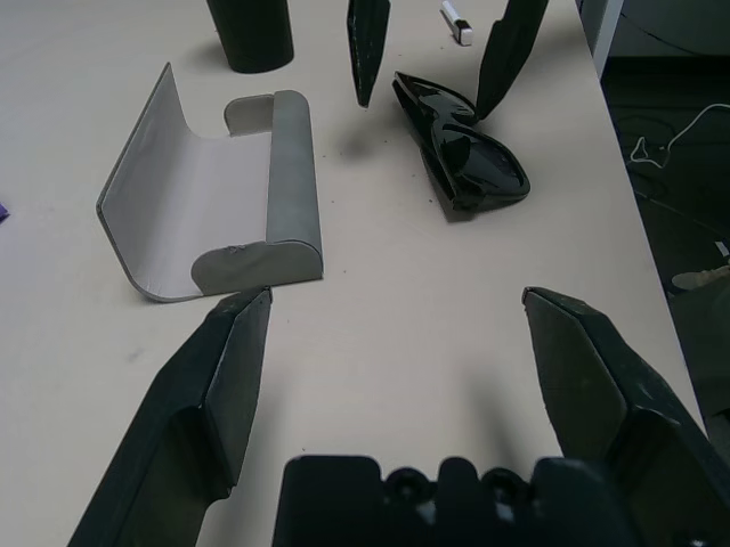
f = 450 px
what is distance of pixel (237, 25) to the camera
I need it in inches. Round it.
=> The camera is 14 in from pixel (237, 25).
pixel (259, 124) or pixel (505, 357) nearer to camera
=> Pixel (505, 357) is nearer.
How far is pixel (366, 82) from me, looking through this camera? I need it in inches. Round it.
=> Looks like 9 in.
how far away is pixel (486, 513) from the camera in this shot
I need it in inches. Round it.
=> About 2 in.
